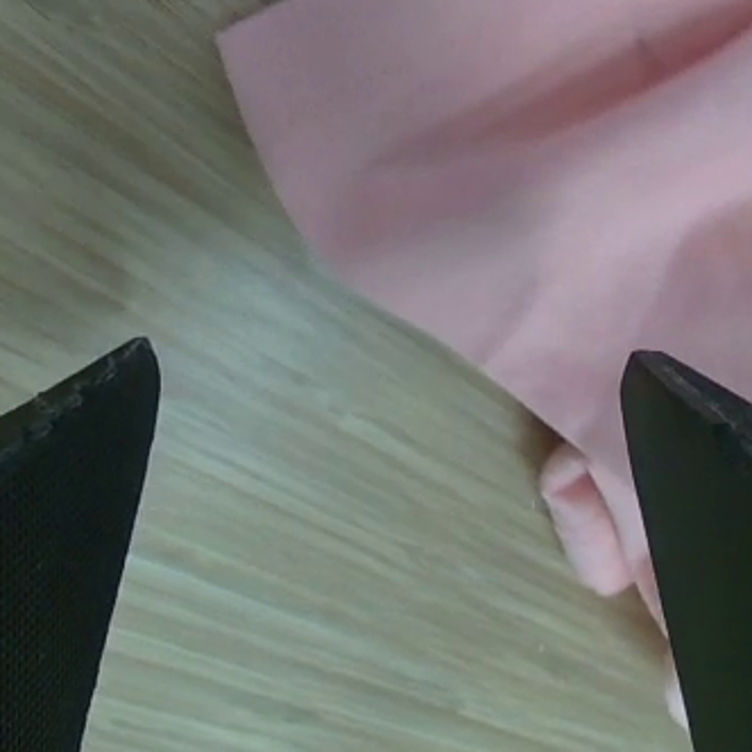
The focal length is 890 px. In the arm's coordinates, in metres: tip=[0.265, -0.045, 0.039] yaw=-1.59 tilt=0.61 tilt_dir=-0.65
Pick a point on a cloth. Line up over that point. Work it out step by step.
Cloth: at (658, 107)
Where the gripper would land: (339, 300)
Gap right in the image ≈ 0.062 m
Gap up in the image ≈ 0.036 m
Image right, in the arm's axes = (cos(yaw), sin(yaw)) = (cos(-1.59), sin(-1.59)) = (-0.019, -1.000)
Image up, in the arm's axes = (-sin(yaw), cos(yaw)) = (1.000, -0.019)
Move = gap right × image right + gap up × image up = 0.062 × (-0.019, -1.000) + 0.036 × (1.000, -0.019) = (0.035, -0.063) m
New position = tip + move = (0.265, -0.045) + (0.035, -0.063) = (0.300, -0.108) m
Distance to move = √(0.035² + (-0.063)²) = 0.072 m
Lined up already (within 0.02 m)? 0.072 ≥ 0.02, so no
